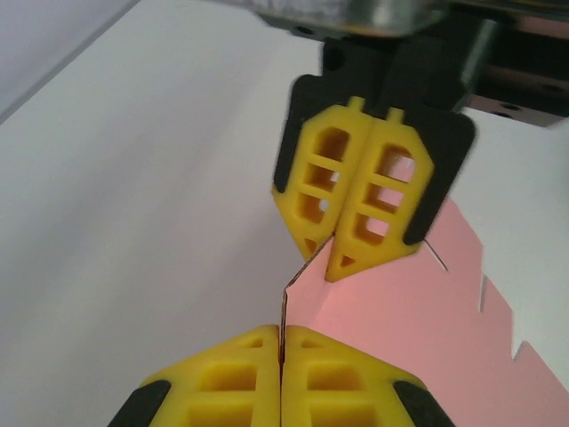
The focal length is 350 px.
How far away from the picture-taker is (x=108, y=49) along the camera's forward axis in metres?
0.550

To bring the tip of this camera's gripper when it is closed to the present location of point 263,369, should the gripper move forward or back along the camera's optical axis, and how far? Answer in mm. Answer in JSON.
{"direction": "back", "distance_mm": 25}

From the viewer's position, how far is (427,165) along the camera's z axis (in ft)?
0.339

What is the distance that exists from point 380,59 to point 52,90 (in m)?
0.549

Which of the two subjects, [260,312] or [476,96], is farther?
[260,312]

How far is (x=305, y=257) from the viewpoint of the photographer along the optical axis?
0.138m

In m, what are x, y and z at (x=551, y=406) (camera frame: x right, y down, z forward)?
(0.209, 0.149, 0.267)

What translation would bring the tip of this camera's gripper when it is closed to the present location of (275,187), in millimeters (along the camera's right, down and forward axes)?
(-4, -45, 41)

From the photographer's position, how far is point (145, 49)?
550 mm

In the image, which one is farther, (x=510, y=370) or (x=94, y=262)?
(x=94, y=262)

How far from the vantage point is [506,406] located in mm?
261

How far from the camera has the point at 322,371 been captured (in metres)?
0.072

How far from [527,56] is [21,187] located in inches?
18.91

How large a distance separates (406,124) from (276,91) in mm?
421

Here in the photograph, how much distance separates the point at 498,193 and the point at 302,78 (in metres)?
0.351

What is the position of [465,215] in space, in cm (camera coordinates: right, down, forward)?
(19.3, 0.2, 36.3)

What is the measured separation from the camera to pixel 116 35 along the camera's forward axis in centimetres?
57.3

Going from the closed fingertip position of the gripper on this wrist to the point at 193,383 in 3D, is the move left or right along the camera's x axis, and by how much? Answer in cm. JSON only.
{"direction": "left", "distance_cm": 1.8}

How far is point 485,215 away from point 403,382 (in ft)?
1.175

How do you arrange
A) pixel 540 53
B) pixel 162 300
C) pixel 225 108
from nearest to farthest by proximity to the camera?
pixel 540 53 < pixel 162 300 < pixel 225 108

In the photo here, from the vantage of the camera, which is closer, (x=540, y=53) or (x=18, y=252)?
(x=540, y=53)

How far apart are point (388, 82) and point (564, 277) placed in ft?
1.124

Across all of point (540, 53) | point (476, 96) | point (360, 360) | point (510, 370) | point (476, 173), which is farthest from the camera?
point (476, 173)

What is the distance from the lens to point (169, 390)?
0.060 meters

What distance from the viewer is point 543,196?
14.88 inches

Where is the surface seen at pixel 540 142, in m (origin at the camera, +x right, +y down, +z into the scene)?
(0.314, -0.086, 0.419)

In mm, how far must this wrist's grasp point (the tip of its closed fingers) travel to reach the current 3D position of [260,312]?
237
